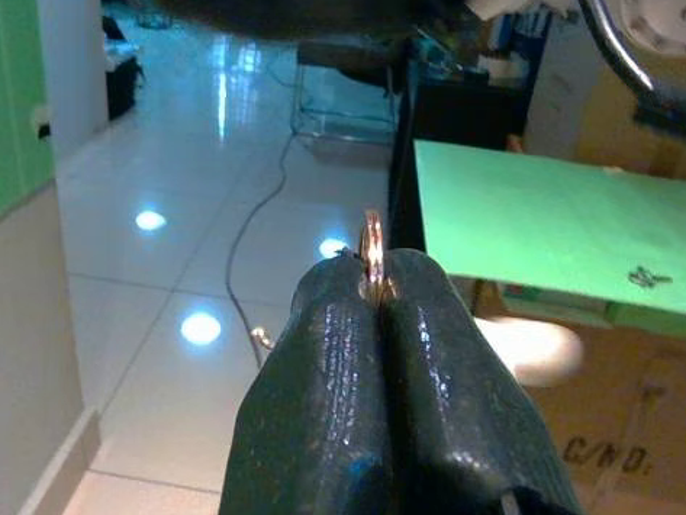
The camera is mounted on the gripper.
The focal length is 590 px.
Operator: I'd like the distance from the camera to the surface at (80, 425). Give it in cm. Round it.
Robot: I'd estimate 100 cm.
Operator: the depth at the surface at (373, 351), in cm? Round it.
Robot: About 7 cm.
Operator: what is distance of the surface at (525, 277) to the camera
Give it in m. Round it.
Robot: Maybe 0.68 m.
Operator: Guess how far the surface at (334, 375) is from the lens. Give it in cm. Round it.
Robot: Maybe 6 cm.
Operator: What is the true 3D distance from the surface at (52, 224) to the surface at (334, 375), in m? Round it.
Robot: Roughly 0.86 m in a straight line.
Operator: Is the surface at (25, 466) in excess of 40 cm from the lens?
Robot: yep
